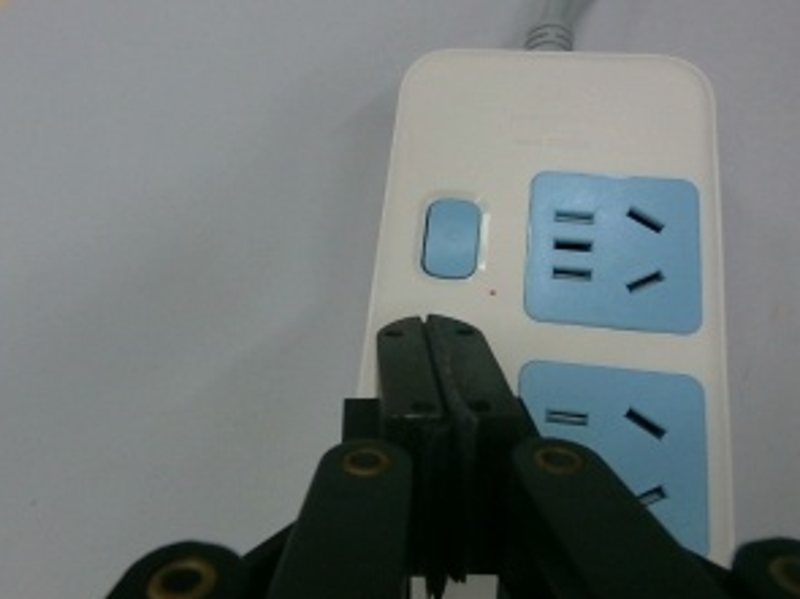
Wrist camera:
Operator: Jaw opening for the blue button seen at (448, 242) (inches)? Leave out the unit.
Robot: 0.5
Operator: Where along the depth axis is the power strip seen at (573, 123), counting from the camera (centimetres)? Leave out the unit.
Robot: 13.3
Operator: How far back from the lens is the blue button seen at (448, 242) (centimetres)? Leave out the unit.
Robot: 12.7
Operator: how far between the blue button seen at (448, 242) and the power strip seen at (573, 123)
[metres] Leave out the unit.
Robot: 0.041
